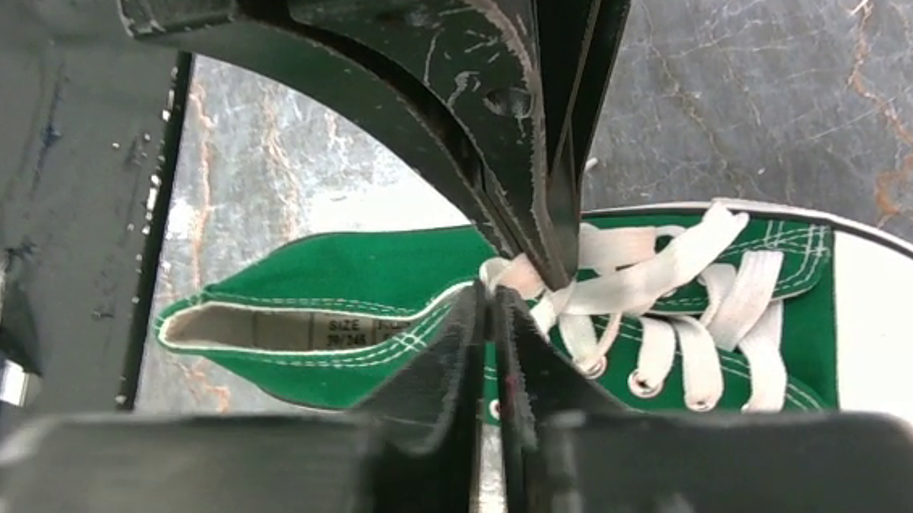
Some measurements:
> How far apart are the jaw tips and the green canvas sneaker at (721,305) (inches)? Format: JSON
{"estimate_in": 2.9}
